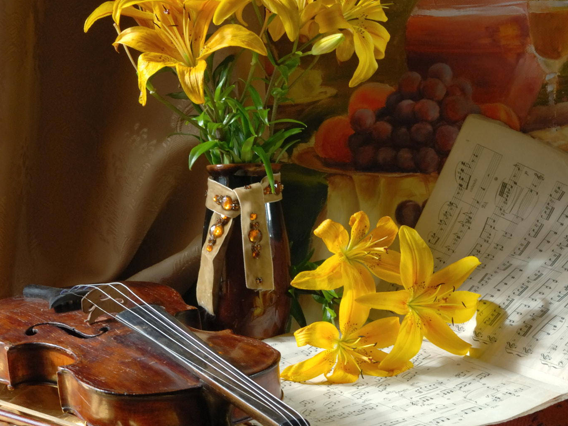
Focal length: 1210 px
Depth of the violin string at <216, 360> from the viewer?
1.34m.

